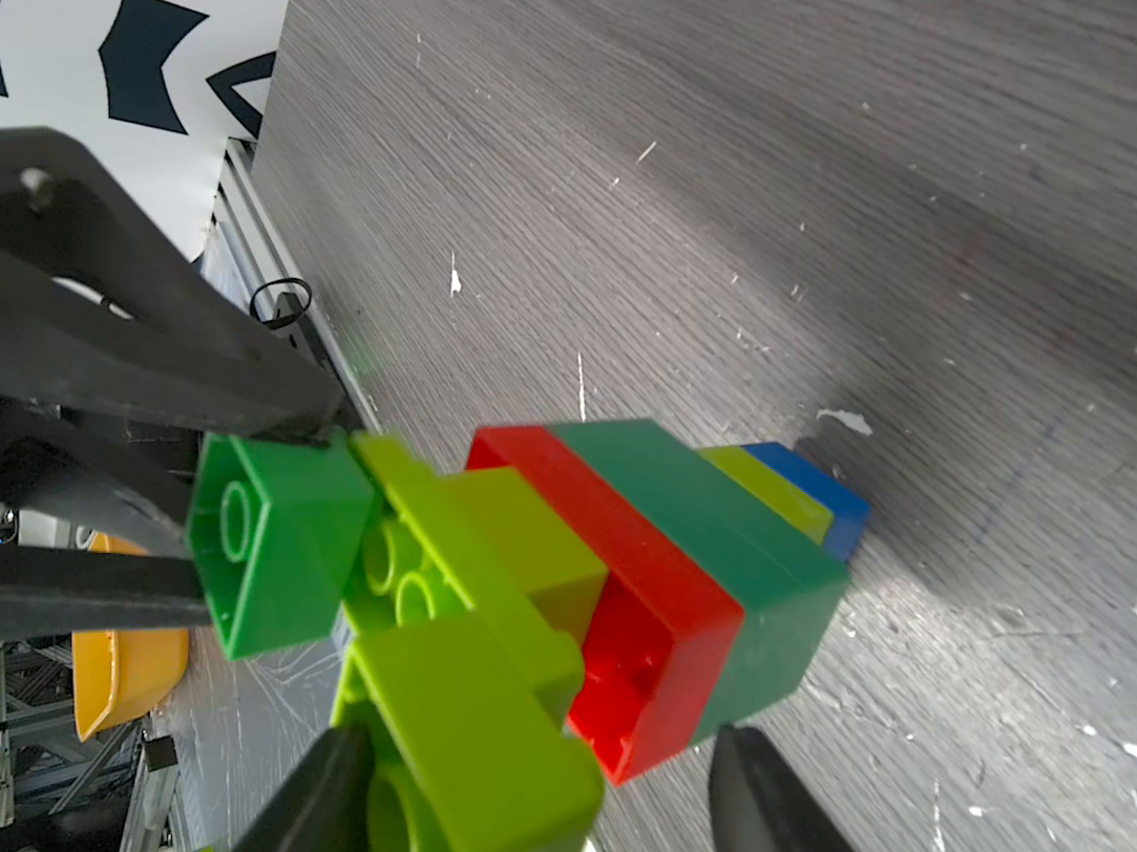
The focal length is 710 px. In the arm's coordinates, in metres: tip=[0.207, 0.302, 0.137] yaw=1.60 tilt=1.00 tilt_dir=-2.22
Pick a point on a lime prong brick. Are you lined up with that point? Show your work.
Lime prong brick: at (469, 770)
Spot straight below the gripper: (560, 760)
Gap right in the picture ≈ 0.006 m (as if seen from straight overhead; perspective puts the point's pixel left of the landing spot)
Gap up in the picture ≈ 0.006 m
Picture right, in the arm's axes = (cos(yaw), sin(yaw)) = (cos(1.60), sin(1.60)) = (-0.029, 1.000)
Picture up, in the arm's axes = (-sin(yaw), cos(yaw)) = (-1.000, -0.029)
Move = gap right × picture right + gap up × picture up = 0.006 × (-0.029, 1.000) + 0.006 × (-1.000, -0.029) = (-0.006, 0.006) m
New position = tip + move = (0.207, 0.302) + (-0.006, 0.006) = (0.201, 0.308) m
Distance to move = √((-0.006)² + 0.006²) = 0.008 m
Lined up (within 0.02 m)? 0.008 < 0.02, so yes
